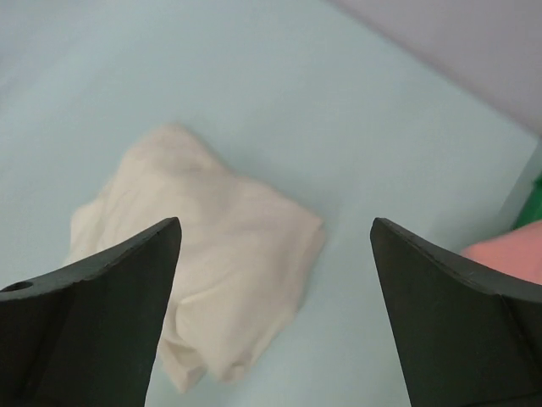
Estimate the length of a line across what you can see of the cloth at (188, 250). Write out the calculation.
Physical span ≈ 26.7 cm
Opposite edges: (109, 182), (280, 330)
Apparent span = sqrt((280 - 109)^2 + (330 - 182)^2) = 226 px
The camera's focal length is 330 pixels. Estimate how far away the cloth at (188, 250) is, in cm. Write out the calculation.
Distance from the camera = focal length * physical span / apparent span = 330 * 26.7 / 226 = 39.0 cm
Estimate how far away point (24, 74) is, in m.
0.438
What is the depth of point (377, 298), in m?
0.381
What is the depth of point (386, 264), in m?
0.126
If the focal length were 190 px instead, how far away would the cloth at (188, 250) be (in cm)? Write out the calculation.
Distance from the camera = focal length * physical span / apparent span = 190 * 26.7 / 226 = 22.4 cm
